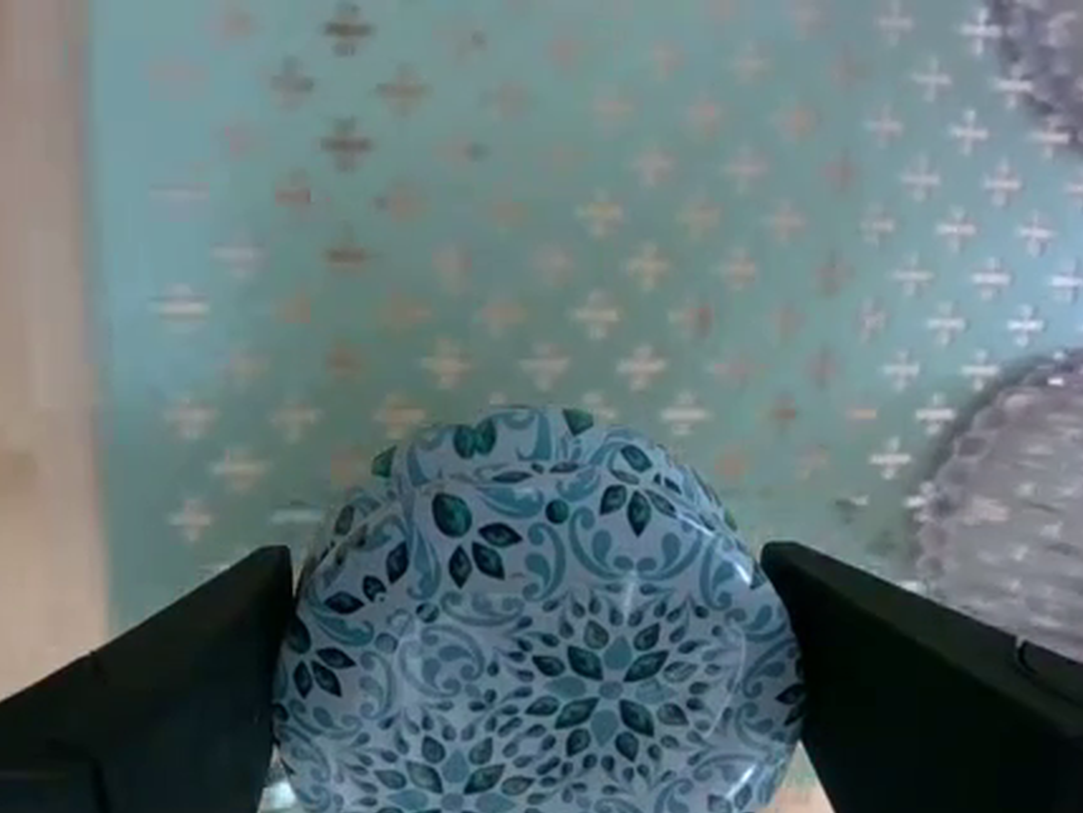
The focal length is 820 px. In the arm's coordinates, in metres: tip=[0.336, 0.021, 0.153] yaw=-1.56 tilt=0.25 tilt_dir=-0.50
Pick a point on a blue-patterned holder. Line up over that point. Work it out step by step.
Blue-patterned holder: at (533, 660)
Spot straight below the gripper: (548, 591)
Offset right in the image: about -0.006 m
Offset up in the image: about -0.001 m
Image right, in the arm's axes = (cos(yaw), sin(yaw)) = (cos(-1.56), sin(-1.56)) = (0.011, -1.000)
Image up, in the arm's axes = (-sin(yaw), cos(yaw)) = (1.000, 0.011)
Move = offset right * image right + offset up * image up = -0.006 * (0.011, -1.000) + (-0.001) * (1.000, 0.011) = (-0.001, 0.006) m
Goal = tip + move = (0.336, 0.021) + (-0.001, 0.006) = (0.335, 0.027) m
Length of the move = sqrt((-0.001)^2 + 0.006^2) = 0.006 m
Already lined up (within 0.02 m)? 0.006 < 0.02, so yes
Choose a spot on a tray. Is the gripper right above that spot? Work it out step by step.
Tray: at (420, 228)
Spot straight below the gripper: (548, 591)
Offset right in the image: about -0.015 m
Offset up in the image: about 0.049 m
Image right, in the arm's axes = (cos(yaw), sin(yaw)) = (cos(-1.56), sin(-1.56)) = (0.011, -1.000)
Image up, in the arm's axes = (-sin(yaw), cos(yaw)) = (1.000, 0.011)
Move = offset right * image right + offset up * image up = -0.015 * (0.011, -1.000) + 0.049 * (1.000, 0.011) = (0.049, 0.016) m
Goal = tip + move = (0.336, 0.021) + (0.049, 0.016) = (0.385, 0.037) m
Length of the move = sqrt(0.049^2 + 0.016^2) = 0.052 m
Lined up (within 0.02 m)? 0.052 >= 0.02, so no
